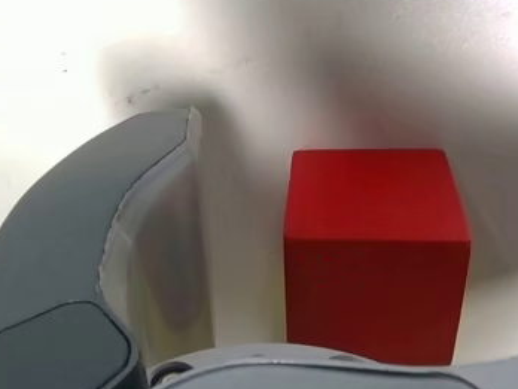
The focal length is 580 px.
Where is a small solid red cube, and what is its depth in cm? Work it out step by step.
Location: (374, 219)
Endpoints: (285, 257), (469, 257)
Size in pixels = 469 - 285 = 184 px
Actual size ≈ 3.9 cm
Distance from the camera = focal length × actual size / size in pixels = 580 × 3.9 / 184 = 12.3 cm
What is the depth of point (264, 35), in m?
0.146
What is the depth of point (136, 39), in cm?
15.3
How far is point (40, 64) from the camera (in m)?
0.163
